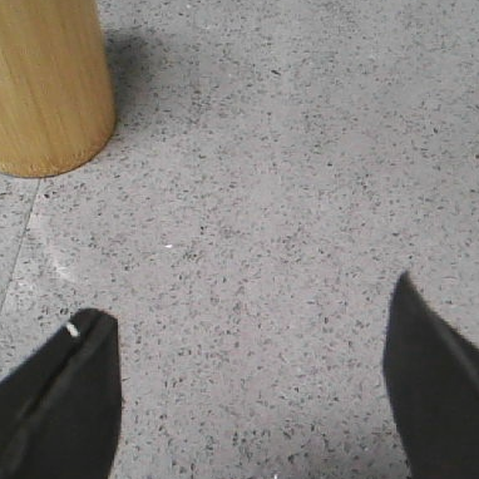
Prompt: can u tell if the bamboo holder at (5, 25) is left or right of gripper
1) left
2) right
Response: 1) left

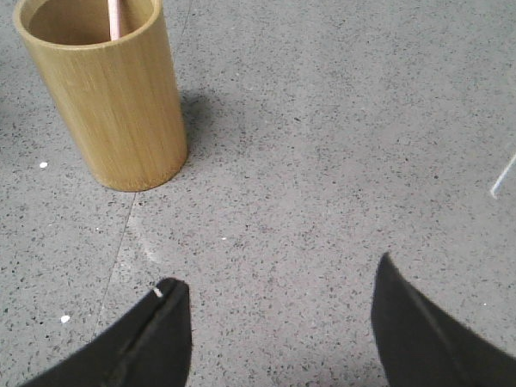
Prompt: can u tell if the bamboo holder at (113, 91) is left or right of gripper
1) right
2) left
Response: 2) left

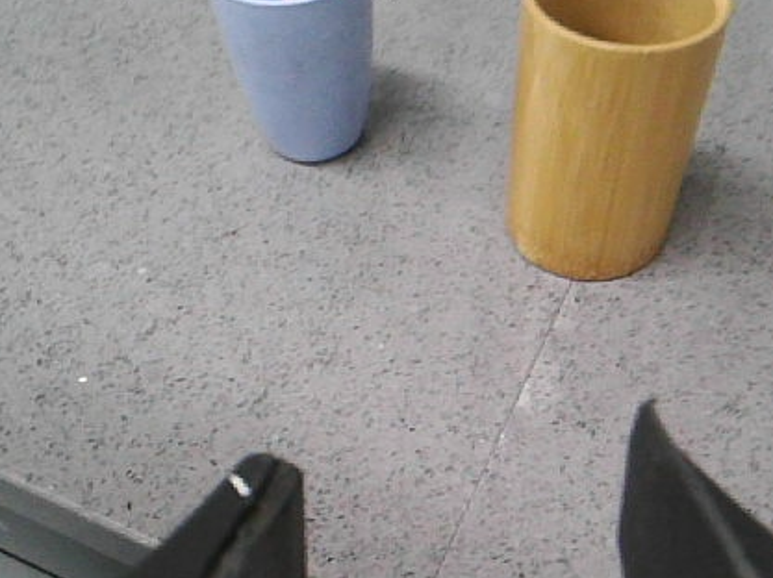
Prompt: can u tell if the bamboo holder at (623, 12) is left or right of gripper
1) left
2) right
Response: 2) right

